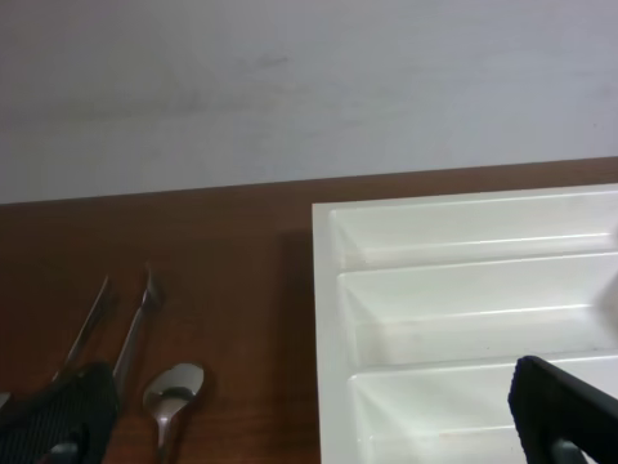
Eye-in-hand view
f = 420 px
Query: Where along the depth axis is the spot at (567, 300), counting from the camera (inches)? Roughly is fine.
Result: Roughly 14 in.
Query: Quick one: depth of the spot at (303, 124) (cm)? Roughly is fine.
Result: Roughly 60 cm.
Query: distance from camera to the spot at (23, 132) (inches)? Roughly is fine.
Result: Roughly 23 in.
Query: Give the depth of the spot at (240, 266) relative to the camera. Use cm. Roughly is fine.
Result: Roughly 44 cm.
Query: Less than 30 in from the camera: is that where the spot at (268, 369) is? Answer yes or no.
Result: Yes.
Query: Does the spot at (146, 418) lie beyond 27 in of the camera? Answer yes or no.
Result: No.
